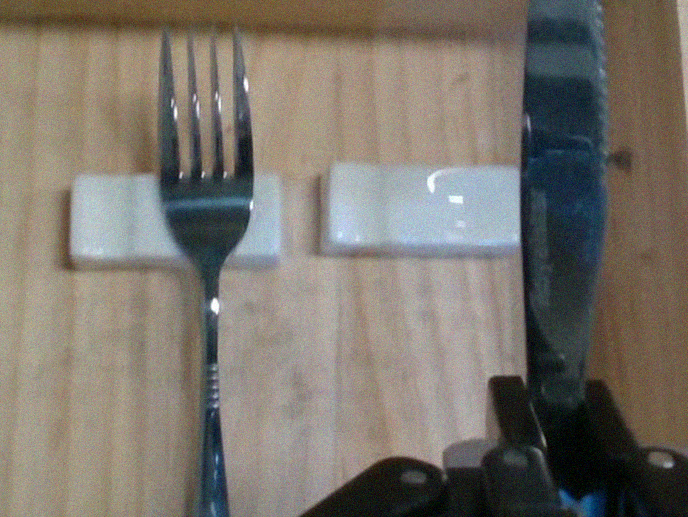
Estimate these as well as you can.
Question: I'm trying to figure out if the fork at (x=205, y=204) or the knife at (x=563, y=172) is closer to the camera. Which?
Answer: knife

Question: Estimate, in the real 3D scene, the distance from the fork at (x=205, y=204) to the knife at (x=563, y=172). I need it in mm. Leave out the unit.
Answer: 190

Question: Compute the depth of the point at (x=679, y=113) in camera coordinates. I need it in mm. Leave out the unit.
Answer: 292

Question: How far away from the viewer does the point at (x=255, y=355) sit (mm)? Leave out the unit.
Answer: 351

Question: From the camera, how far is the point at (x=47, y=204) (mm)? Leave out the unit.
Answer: 356

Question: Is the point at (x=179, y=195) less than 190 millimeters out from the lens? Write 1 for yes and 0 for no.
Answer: 0

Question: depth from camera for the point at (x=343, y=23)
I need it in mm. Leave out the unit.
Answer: 375

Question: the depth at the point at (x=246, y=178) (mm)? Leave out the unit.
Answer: 341

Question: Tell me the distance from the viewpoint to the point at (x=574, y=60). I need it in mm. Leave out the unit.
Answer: 169

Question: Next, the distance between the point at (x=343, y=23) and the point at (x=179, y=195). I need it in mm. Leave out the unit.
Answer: 99

